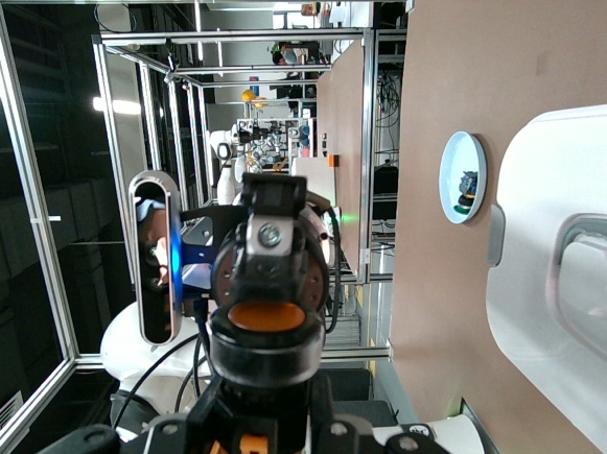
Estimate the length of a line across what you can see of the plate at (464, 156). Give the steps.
True size ≈ 17.7 cm
Edges: (462, 132), (462, 221)
Size in pixels = 221 - 132 = 89 px
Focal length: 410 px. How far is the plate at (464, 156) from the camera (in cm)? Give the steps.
Depth = focal length × true size / size in pixels = 410 × 17.7 / 89 = 81.5 cm
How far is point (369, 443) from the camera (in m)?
0.118
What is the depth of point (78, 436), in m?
0.111
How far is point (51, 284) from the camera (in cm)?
133.2
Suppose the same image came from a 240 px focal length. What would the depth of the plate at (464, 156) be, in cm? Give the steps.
Depth = focal length × true size / size in pixels = 240 × 17.7 / 89 = 47.7 cm
